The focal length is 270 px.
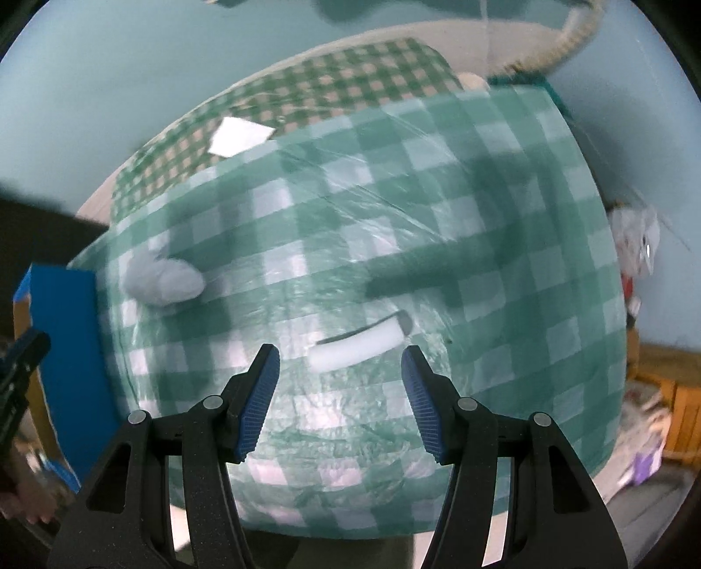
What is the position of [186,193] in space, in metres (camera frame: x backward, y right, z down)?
(-0.240, -0.160, -0.094)

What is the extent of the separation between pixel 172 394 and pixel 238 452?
9.14 inches

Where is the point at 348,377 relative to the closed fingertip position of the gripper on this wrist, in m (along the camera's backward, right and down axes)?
(-0.066, 0.006, 0.034)

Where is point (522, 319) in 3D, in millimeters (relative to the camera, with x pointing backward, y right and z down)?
(-170, 139, 28)

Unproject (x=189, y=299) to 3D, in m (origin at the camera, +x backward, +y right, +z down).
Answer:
(-0.207, -0.129, 0.014)

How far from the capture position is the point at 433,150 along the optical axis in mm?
193

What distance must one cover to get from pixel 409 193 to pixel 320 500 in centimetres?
27.8

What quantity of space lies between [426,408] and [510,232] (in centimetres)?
16.2

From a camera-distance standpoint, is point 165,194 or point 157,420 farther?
point 165,194

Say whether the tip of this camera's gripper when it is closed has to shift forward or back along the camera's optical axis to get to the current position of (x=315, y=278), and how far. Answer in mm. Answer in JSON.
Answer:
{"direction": "forward", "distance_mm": 77}

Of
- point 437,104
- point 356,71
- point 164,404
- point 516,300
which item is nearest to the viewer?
point 516,300

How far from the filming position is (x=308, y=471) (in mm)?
194

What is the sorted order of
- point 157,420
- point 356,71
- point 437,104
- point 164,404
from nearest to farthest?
point 157,420 → point 437,104 → point 164,404 → point 356,71

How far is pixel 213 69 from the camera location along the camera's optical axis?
50.6 cm

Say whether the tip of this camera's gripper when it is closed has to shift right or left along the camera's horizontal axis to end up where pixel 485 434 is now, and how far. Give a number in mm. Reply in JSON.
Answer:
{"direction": "right", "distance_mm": 40}

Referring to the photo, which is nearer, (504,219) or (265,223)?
(504,219)

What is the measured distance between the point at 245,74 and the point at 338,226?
2.351 ft

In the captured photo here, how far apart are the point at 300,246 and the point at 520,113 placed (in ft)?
0.80

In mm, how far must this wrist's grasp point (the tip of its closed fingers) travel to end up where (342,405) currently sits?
87

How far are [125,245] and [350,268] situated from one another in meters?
0.28

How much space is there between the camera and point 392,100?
1.813 feet

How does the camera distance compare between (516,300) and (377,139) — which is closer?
(516,300)

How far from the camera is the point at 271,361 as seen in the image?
0.11 meters

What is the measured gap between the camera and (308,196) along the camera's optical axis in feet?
0.69

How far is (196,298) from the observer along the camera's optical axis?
0.746 ft

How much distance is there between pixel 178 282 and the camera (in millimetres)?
195

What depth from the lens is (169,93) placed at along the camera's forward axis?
51.4 cm
